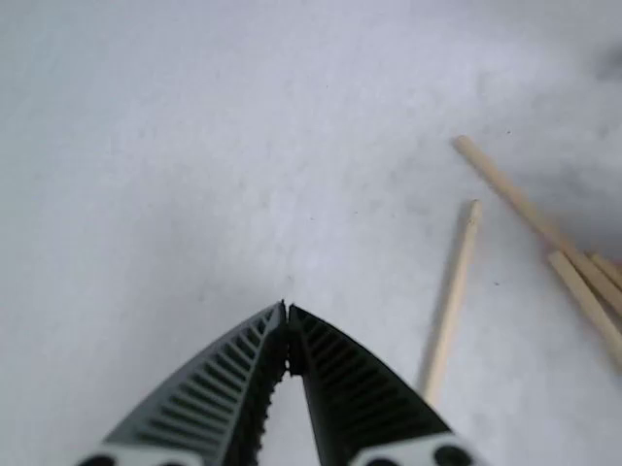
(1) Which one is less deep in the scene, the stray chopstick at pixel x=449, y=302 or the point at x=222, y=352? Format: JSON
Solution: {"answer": "point at x=222, y=352"}
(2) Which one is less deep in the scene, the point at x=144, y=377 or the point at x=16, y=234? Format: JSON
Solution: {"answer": "point at x=144, y=377"}
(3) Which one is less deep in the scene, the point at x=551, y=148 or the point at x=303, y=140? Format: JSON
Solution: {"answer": "point at x=551, y=148"}
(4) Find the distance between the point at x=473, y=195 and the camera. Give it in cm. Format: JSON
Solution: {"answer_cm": 16.7}
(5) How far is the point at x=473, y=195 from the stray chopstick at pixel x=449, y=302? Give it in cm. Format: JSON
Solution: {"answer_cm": 4.2}
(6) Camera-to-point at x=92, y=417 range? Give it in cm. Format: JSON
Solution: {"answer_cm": 17.1}
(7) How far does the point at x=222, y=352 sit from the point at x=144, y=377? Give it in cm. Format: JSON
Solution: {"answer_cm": 8.4}
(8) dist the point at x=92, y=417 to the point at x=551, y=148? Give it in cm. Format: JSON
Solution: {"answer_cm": 20.3}
